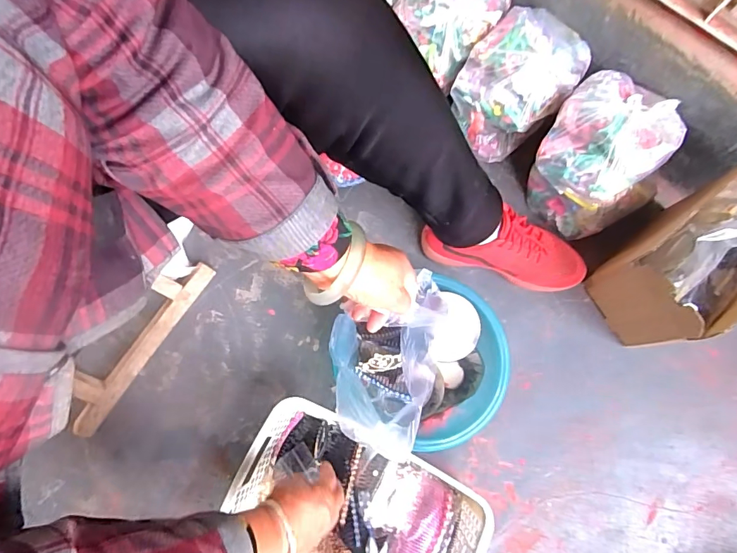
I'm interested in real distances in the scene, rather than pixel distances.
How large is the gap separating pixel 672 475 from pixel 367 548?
1.452 ft

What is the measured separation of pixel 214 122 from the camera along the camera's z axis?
0.274 meters

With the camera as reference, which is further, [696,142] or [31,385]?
[696,142]

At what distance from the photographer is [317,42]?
294mm

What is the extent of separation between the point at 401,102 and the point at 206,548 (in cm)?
38.3

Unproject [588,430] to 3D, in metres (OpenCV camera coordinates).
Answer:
(0.316, 0.221, 0.640)

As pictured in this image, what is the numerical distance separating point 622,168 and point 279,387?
0.536 metres

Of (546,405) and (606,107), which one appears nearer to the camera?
(606,107)

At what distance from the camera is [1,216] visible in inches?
6.86

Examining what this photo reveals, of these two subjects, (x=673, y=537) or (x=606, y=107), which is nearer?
(x=606, y=107)

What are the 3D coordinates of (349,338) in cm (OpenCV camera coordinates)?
(-2.4, 7.8, 55.9)

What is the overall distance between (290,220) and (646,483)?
641 mm

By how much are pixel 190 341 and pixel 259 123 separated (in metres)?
0.471

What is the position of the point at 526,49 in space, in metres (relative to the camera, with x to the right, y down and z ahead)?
(0.201, -0.289, 0.567)

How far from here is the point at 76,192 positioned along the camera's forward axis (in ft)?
0.702

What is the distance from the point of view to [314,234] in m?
0.324

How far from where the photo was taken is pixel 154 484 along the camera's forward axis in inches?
24.24

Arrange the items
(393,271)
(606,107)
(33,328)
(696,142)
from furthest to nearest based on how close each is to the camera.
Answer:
(696,142), (606,107), (393,271), (33,328)

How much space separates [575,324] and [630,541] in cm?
30.2

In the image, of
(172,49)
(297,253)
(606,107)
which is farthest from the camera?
(606,107)

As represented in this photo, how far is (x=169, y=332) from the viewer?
0.650 m

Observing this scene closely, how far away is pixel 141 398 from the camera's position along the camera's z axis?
0.656m

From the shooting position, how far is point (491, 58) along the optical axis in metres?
0.583
